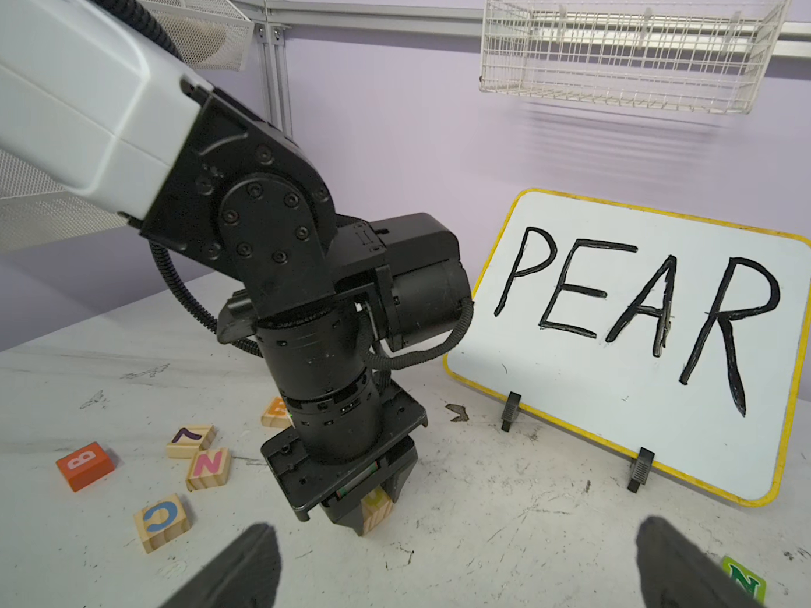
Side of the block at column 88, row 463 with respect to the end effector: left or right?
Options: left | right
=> left
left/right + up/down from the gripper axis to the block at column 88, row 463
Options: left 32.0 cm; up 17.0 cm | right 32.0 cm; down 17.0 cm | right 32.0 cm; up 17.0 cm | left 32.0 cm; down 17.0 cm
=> left 32.0 cm; down 17.0 cm
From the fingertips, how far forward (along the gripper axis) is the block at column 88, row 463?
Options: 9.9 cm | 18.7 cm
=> 18.7 cm
